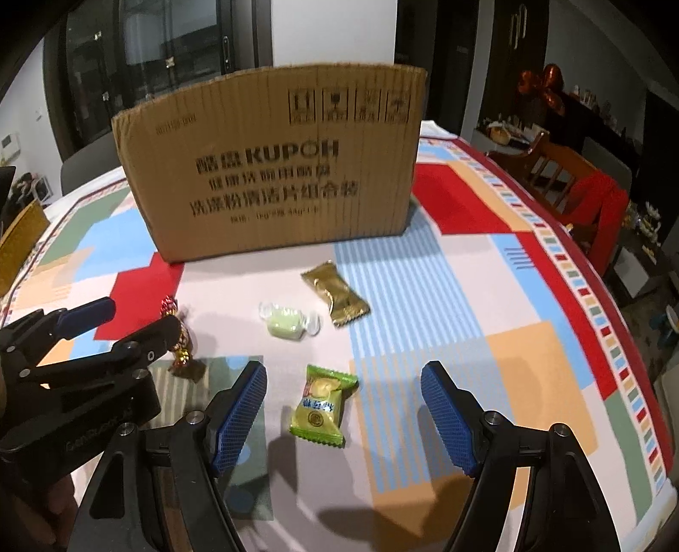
need distance pixel (x=449, y=243) to pixel (x=465, y=205)
A: 3.6 in
B: 2.2 in
A
Pick the nearer of pixel (x=465, y=205) and pixel (x=545, y=289).
A: pixel (x=545, y=289)
B: pixel (x=465, y=205)
A
Range to pixel (x=416, y=253)?
A: 9.0 in
B: 14.0 in
C: 5.8 in
A
depth of pixel (x=127, y=312)
A: 11.1 in
B: 4.6 in
C: 7.2 in
C
Could you estimate how far pixel (x=449, y=243) is from the camera?
A: 9.4 in
B: 13.2 in
A
